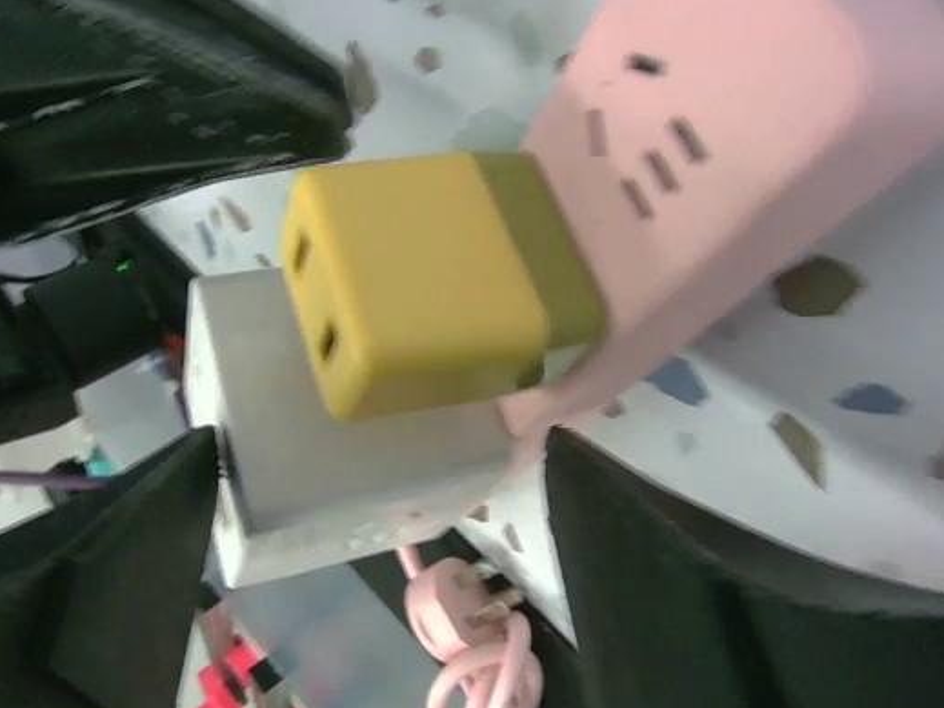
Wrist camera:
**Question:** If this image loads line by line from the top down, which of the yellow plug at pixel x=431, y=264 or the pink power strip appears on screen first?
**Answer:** The pink power strip

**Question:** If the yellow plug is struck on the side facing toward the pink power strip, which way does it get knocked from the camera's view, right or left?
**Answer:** Left

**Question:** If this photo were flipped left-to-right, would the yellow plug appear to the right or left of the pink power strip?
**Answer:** Right

